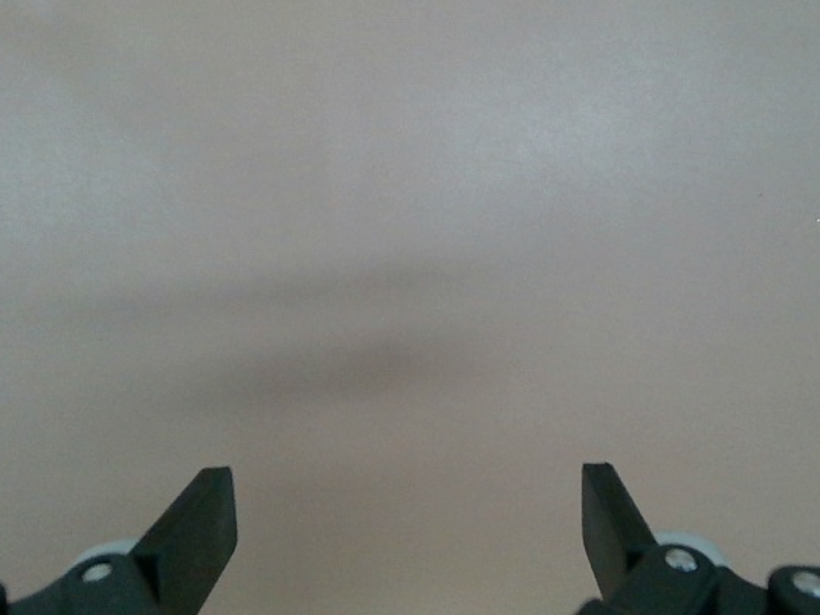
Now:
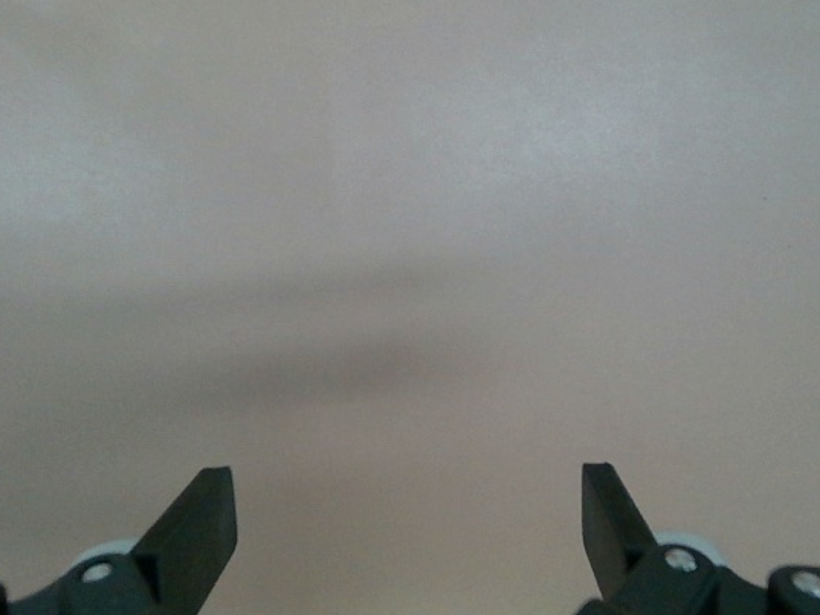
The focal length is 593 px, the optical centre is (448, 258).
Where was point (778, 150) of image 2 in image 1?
[773, 146]
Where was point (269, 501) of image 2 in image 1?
[267, 502]
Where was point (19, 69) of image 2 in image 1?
[13, 72]
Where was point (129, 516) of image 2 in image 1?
[127, 518]
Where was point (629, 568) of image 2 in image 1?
on the gripper
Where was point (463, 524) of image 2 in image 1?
[461, 523]
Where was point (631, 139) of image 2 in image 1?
[626, 137]
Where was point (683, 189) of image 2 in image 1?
[678, 187]
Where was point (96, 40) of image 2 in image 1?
[90, 42]
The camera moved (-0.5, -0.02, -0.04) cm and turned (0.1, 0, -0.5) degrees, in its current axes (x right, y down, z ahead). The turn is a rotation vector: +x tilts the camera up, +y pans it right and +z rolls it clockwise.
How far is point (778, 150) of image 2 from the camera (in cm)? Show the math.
In image 1: (773, 146)
Lens distortion: small
Without the rotation = (773, 146) rotated by (-0.1, 0, 0.5) degrees = (774, 150)
Disparity in x = 774 - 778 = -4 px, too small to triangulate
Depth: about 59.8 cm
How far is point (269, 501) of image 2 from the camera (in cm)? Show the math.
In image 1: (267, 502)
Lens distortion: small
Without the rotation = (267, 502) rotated by (-0.1, 0, 0.5) degrees = (265, 502)
Disparity in x = 265 - 269 = -4 px, too small to triangulate
Depth: about 66.3 cm
